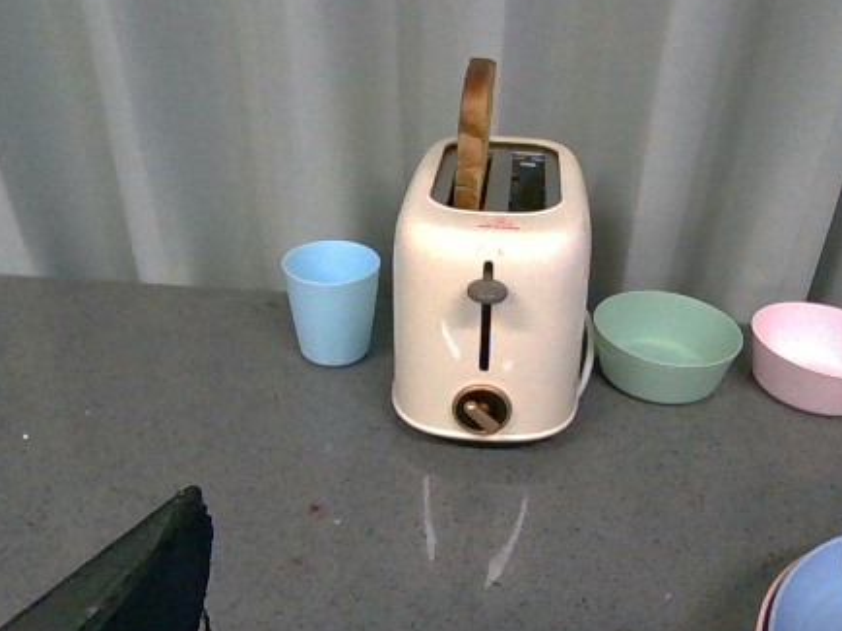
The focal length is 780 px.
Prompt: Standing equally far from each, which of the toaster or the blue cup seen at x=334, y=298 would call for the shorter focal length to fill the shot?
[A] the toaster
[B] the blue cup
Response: [A] the toaster

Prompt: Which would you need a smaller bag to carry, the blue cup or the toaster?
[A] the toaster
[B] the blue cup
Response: [B] the blue cup

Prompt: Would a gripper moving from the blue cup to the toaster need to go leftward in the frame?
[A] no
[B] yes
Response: [A] no

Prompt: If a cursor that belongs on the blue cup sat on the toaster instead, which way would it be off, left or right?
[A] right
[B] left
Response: [A] right

